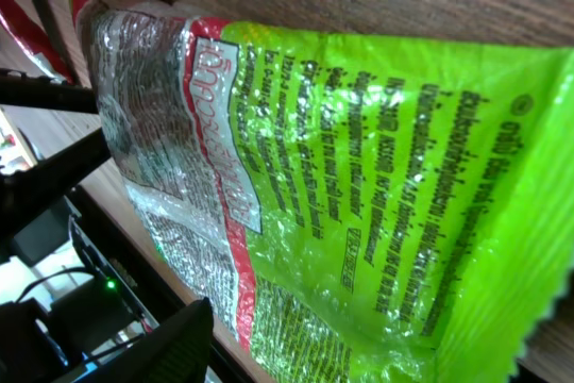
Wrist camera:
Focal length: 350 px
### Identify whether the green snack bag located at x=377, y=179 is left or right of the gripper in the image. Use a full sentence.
Relative to the end effector, the green snack bag located at x=377, y=179 falls on the right.

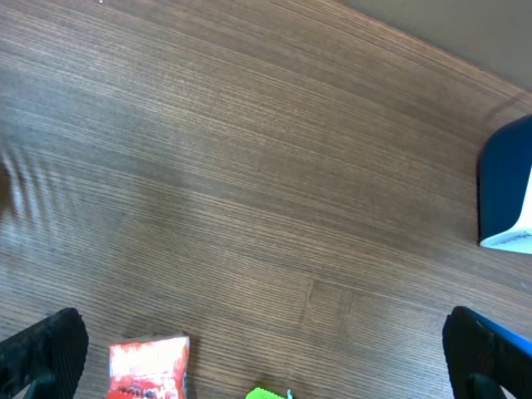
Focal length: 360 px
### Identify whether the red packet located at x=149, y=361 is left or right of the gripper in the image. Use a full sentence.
Relative to the end effector, the red packet located at x=149, y=361 falls on the left.

